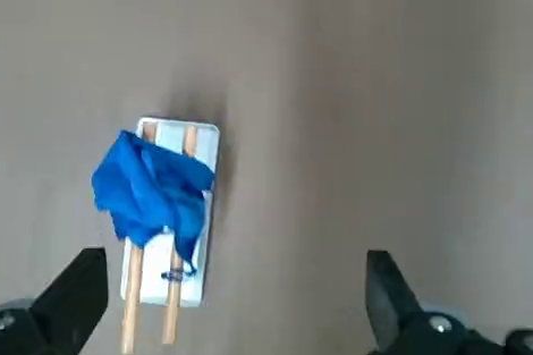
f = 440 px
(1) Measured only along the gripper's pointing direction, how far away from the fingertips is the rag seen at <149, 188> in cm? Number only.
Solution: 24
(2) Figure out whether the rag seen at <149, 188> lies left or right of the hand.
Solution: left
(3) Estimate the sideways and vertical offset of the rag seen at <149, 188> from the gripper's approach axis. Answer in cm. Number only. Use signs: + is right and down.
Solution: (-10, 5)
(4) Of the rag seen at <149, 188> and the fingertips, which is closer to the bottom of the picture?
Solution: the fingertips
